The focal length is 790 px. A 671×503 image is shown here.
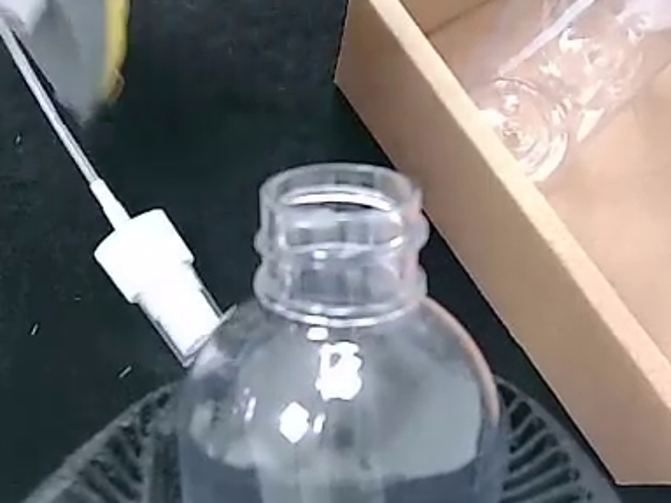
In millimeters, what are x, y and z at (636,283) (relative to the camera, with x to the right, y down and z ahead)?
(90, 10, 243)

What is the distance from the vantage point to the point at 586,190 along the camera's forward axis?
0.251 meters

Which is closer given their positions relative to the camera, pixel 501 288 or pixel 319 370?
pixel 319 370

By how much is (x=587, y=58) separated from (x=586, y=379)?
3.16 inches

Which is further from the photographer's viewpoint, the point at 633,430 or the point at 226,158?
the point at 226,158

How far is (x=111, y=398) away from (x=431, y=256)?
10.1cm

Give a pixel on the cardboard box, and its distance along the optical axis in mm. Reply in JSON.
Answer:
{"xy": [531, 290], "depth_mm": 210}

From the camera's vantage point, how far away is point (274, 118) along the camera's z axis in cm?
24.8

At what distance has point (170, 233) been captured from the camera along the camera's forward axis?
208mm

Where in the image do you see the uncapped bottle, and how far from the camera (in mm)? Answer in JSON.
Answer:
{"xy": [335, 482], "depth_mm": 118}

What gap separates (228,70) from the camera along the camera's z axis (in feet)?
0.827

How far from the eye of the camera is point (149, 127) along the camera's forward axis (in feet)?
0.797

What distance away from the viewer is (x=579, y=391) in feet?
0.704

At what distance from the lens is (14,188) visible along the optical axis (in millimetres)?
232

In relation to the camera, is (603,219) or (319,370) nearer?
(319,370)

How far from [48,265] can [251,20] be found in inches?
3.98

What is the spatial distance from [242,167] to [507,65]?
0.081 metres

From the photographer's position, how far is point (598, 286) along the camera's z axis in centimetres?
18.9

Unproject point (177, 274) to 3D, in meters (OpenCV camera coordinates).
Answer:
(-0.041, 0.006, 0.206)
